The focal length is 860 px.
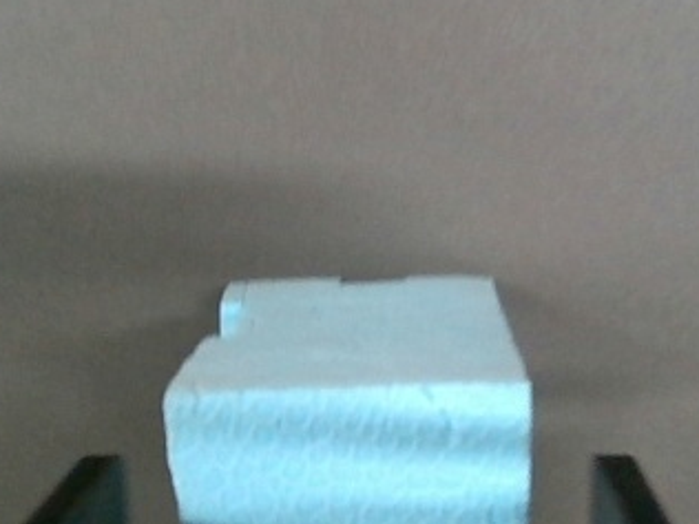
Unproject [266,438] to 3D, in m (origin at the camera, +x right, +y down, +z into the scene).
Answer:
(-0.013, 0.027, 0.136)

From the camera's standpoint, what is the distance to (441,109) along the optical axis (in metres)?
0.188

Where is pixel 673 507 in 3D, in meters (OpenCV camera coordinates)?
(0.080, 0.060, 0.212)

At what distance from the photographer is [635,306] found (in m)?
0.199

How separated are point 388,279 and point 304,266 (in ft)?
0.064

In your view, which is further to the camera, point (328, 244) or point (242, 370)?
point (328, 244)

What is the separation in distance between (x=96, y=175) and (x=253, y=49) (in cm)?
4.5

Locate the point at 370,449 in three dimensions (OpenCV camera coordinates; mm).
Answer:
(3, 29, 136)

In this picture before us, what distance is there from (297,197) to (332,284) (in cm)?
2.1

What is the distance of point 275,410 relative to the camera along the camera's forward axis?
135mm

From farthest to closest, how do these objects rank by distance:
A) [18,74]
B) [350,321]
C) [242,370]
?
1. [18,74]
2. [350,321]
3. [242,370]

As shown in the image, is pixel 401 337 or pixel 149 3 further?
pixel 149 3

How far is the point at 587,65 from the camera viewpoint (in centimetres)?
18.5

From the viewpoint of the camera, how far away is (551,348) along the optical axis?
0.662 feet

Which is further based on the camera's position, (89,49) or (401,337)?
(89,49)

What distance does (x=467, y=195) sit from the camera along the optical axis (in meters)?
0.193

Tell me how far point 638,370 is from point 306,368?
0.096 meters

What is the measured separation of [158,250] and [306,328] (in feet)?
0.166

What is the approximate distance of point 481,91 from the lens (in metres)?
0.187

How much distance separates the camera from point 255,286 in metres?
0.196

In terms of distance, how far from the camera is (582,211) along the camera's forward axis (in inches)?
7.62

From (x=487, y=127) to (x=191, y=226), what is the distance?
0.231 ft

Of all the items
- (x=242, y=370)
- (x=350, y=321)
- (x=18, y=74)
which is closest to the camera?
(x=242, y=370)
